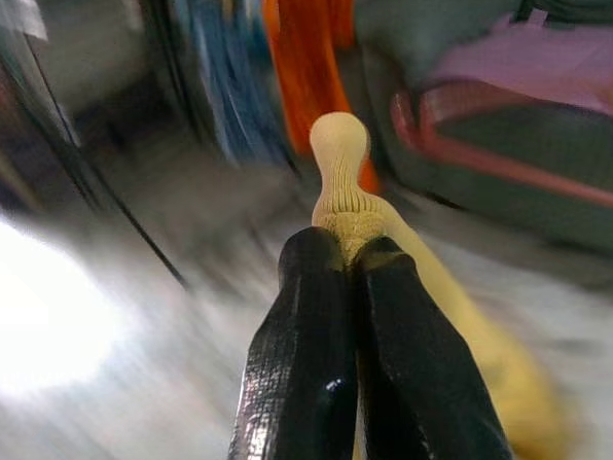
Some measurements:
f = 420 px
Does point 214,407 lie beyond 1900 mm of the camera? No
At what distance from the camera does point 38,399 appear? 1051 mm
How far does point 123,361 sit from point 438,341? 1167 mm
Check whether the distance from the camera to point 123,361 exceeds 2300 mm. No
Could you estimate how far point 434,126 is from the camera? 957 mm
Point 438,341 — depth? 63 mm
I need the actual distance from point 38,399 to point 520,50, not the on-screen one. 1413 mm
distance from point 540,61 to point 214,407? 1021 mm
